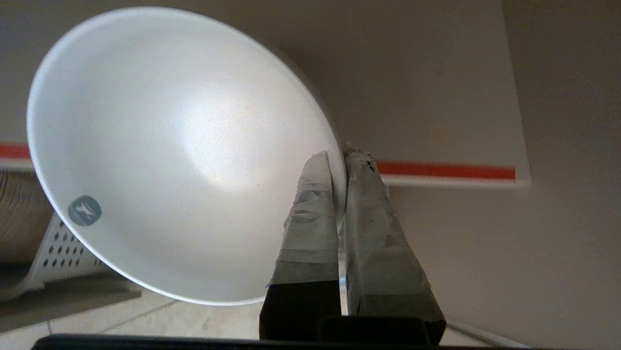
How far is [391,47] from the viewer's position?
0.24 metres

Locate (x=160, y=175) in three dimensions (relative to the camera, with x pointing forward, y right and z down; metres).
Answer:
(0.149, -0.073, 0.000)

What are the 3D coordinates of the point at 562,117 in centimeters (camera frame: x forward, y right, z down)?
(21.0, 17.0, -4.0)

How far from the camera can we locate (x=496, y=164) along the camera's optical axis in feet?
0.71

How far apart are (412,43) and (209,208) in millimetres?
196

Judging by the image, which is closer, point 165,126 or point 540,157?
point 165,126

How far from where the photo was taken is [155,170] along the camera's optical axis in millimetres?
148

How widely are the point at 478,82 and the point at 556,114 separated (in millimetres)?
56

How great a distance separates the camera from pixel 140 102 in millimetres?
138

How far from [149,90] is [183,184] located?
46 millimetres

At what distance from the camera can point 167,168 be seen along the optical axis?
0.15 metres

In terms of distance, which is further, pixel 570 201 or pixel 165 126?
pixel 570 201

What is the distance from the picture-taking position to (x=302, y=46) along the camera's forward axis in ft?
0.77

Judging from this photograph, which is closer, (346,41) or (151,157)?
(151,157)

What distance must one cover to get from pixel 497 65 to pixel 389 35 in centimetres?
8.7

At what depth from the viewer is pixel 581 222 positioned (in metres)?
0.19

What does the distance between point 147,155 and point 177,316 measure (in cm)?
58.2

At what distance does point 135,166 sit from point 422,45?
0.22 meters

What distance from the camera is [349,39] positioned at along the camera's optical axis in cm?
23.9

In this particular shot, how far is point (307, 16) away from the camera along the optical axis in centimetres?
24.2

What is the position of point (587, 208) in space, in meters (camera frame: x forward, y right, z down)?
(0.190, 0.169, 0.020)
